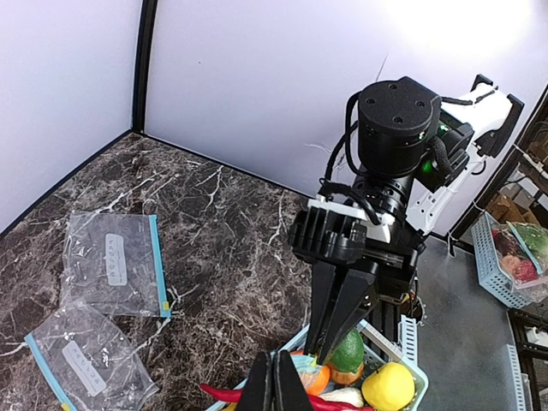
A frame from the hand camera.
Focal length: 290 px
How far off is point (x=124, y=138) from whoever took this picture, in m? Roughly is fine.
0.74 m
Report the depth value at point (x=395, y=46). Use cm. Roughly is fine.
54 cm
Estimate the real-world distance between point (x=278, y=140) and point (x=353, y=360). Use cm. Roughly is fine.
57 cm
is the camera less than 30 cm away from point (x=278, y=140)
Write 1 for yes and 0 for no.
0
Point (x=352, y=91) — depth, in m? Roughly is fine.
0.63 m
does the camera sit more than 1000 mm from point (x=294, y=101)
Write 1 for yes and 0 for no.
0
